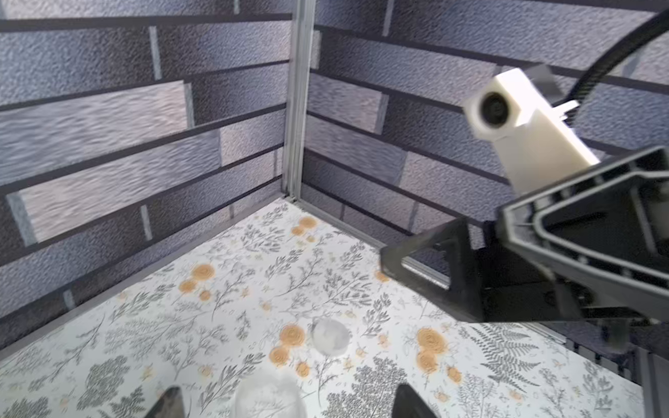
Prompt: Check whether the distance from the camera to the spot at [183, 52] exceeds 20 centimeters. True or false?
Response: True

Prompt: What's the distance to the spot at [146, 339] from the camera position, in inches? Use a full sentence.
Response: The camera is separated from the spot at [146, 339] by 18.7 inches.

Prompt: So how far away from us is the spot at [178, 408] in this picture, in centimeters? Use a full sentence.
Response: In camera coordinates, the spot at [178, 408] has a depth of 8.1 centimeters.

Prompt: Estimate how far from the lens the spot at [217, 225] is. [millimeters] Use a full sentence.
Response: Seen from the camera, the spot at [217, 225] lies at a depth of 752 millimeters.

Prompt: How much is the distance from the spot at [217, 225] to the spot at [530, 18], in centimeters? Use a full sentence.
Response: The spot at [217, 225] and the spot at [530, 18] sit about 65.6 centimeters from each other.

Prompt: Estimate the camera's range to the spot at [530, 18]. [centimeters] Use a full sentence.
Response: The spot at [530, 18] has a depth from the camera of 54.6 centimeters.

